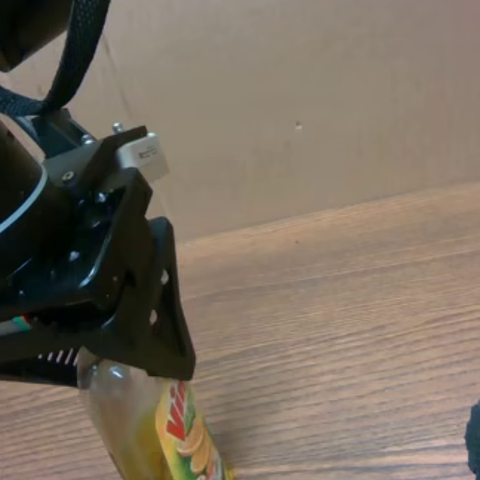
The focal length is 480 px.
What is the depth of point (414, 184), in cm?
60.4
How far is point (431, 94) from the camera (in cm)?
55.2
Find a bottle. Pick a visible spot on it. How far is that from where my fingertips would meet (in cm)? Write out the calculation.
Where the fingertips would meet: pixel (237, 419), depth ≈ 9.5 cm
Bottle: pixel (175, 473), depth ≈ 23.6 cm
Forward = object depth - fingertip depth = 23.6 - 9.5 = 14.1 cm
Right of the fingertips ≈ -3.1 cm
Down from the fingertips ≈ 7.9 cm
Total distance = sqrt(forward^2 + right^2 + down^2) = sqrt(14.1^2 + (-3.1)^2 + 7.9^2) = 16.5 cm
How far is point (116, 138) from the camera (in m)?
0.232
